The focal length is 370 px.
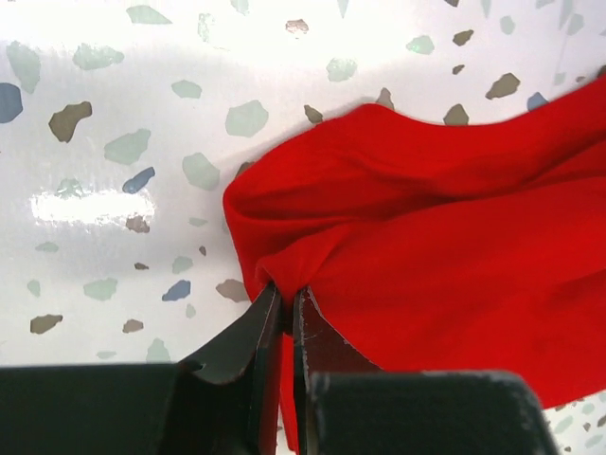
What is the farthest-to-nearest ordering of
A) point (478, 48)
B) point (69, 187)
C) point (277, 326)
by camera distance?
1. point (478, 48)
2. point (69, 187)
3. point (277, 326)

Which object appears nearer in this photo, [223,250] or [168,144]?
[168,144]

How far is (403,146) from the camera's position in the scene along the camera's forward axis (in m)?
0.18

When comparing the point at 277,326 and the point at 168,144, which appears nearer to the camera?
the point at 277,326

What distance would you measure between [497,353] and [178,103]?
0.730 feet

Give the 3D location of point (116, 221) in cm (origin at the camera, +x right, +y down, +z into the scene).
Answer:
(-8.6, -0.4, 16.3)

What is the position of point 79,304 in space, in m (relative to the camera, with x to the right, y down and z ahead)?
(-0.109, 0.035, 0.173)

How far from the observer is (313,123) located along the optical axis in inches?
6.67

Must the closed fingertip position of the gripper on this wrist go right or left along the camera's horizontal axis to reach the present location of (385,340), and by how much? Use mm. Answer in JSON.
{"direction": "right", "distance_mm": 50}

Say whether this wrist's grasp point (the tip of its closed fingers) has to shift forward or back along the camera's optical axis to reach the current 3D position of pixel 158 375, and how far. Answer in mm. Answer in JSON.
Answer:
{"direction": "back", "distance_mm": 115}

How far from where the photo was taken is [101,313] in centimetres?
17.7

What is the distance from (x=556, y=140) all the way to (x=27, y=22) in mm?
247

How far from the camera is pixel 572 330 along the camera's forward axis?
0.736ft

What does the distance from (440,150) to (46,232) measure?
0.19m

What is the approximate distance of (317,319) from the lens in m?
0.10

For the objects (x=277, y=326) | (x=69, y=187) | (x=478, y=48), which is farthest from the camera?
(x=478, y=48)

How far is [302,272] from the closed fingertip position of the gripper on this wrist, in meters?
0.01

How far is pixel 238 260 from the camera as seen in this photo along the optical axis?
0.18 meters

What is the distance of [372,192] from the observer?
0.608 ft

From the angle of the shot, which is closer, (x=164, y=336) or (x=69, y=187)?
(x=69, y=187)

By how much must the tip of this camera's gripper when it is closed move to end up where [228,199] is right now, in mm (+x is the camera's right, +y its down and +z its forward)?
(-28, -38, 16)

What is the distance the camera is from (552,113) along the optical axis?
196 millimetres

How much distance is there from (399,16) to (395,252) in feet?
0.34

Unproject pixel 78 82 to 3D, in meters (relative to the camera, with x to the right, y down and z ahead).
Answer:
(-0.089, -0.057, 0.141)

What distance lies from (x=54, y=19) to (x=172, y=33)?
0.132 feet

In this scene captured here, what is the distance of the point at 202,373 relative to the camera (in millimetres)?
64

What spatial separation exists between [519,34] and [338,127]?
0.10 meters
